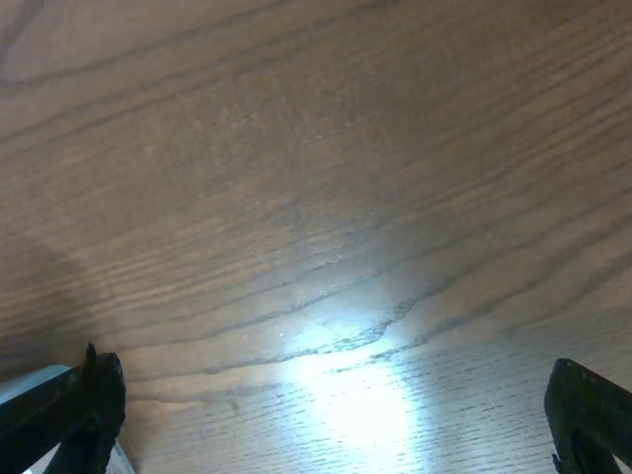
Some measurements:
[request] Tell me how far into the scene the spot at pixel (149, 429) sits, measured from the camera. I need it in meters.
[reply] 0.312m.
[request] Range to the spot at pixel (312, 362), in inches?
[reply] 10.8in.
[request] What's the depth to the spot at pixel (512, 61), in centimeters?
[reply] 21.0cm.
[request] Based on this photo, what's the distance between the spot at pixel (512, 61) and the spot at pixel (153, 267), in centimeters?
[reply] 24.0cm.
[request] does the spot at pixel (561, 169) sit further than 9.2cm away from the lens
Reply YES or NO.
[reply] YES.
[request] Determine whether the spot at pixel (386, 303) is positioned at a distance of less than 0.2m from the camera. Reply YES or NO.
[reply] NO.
